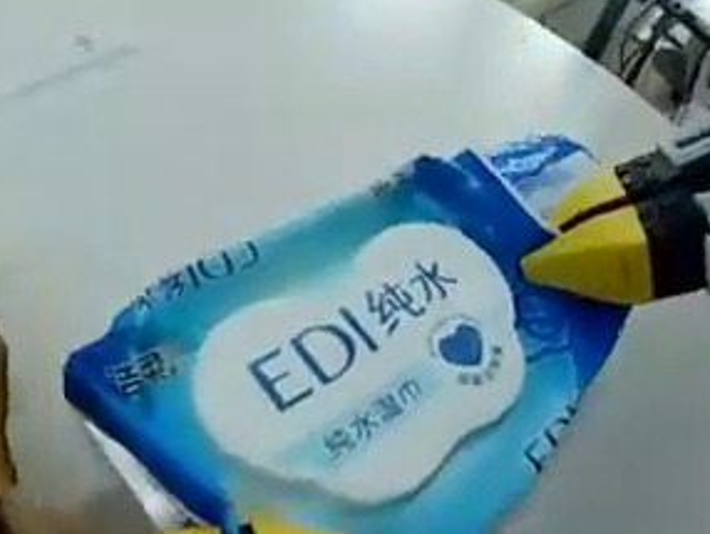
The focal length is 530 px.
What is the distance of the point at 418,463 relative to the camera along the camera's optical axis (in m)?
0.130

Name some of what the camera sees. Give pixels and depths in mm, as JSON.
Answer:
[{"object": "white table", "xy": [50, 73], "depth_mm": 317}]

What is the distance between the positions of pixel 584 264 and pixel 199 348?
125mm

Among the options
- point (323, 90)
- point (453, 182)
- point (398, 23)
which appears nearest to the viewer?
point (453, 182)

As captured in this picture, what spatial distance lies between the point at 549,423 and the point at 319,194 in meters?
0.188

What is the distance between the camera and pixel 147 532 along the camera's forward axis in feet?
0.554

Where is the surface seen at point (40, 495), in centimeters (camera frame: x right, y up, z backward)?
(-11.9, -9.0, -16.3)

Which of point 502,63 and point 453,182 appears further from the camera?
point 502,63

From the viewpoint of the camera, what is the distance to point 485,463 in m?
0.137

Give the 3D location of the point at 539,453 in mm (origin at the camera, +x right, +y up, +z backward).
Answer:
(58, -54, -144)

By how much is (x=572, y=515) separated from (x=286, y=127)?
0.276 m

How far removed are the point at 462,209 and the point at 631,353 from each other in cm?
17.8

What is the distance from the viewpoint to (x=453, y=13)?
0.515 metres

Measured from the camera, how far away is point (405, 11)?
19.28 inches

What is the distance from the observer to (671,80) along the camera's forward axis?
1.760m

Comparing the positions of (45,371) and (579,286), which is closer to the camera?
(579,286)

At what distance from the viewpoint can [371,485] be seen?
12.4cm

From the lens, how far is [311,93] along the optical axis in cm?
35.7
